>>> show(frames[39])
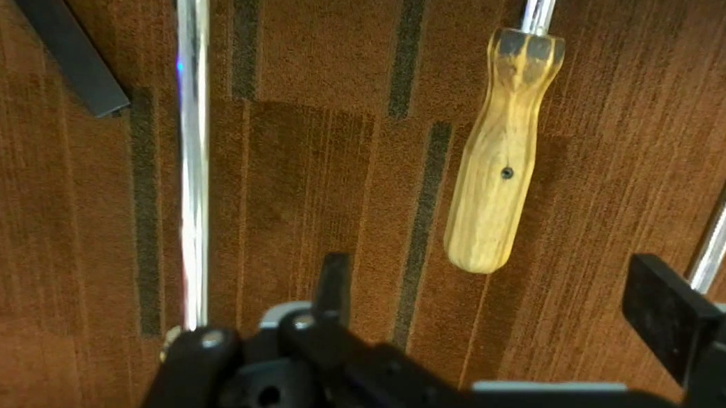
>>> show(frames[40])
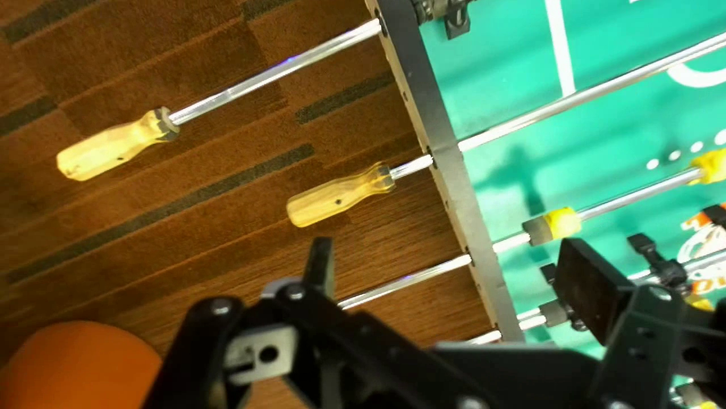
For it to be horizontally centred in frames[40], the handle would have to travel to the right.
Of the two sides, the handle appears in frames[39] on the right.
